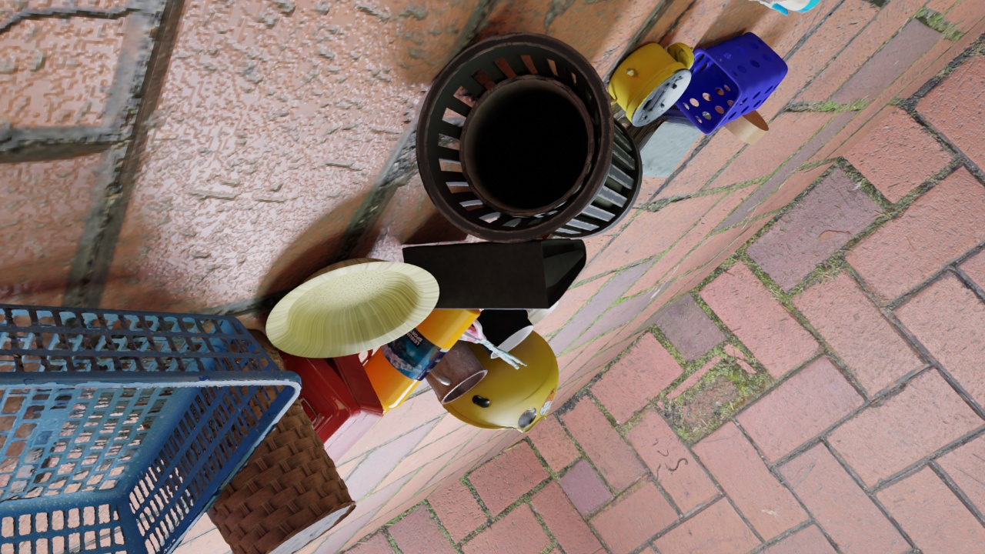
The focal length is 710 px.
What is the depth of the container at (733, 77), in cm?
90.9
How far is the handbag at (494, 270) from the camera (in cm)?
85.1
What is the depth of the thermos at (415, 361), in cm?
98.3
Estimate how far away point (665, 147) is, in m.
0.960
